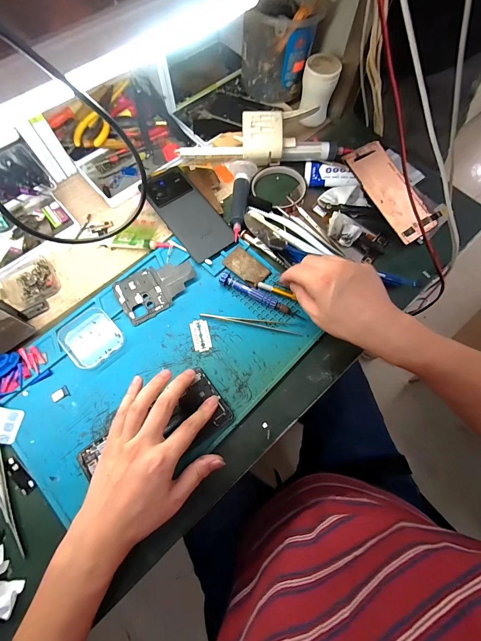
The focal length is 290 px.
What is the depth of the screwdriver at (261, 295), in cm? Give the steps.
Opposite edges: (219, 275), (305, 319)
Actual span across the view ≈ 12.8 cm
Apparent span = sqrt((305 - 219)^2 + (319 - 275)^2) = 97 px
Distance from the camera = focal length * actual span / apparent span = 290 * 12.8 / 97 = 38.3 cm
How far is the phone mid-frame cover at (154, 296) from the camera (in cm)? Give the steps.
Opposite edges: (121, 307), (193, 267)
Actual span across the view ≈ 11.1 cm
Apparent span = sqrt((193 - 121)^2 + (307 - 267)^2) = 82 px
Distance from the camera = focal length * actual span / apparent span = 290 * 11.1 / 82 = 39.3 cm
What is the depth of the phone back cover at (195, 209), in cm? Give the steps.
Opposite edges: (155, 175), (218, 254)
Actual span across the view ≈ 14.9 cm
Apparent span = sqrt((218 - 155)^2 + (254 - 175)^2) = 101 px
Distance from the camera = focal length * actual span / apparent span = 290 * 14.9 / 101 = 42.8 cm
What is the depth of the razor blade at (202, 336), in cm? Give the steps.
Opposite edges: (197, 319), (204, 352)
Actual span across the view ≈ 4.3 cm
Apparent span = sqrt((204 - 197)^2 + (352 - 319)^2) = 34 px
Distance from the camera = focal length * actual span / apparent span = 290 * 4.3 / 34 = 36.7 cm
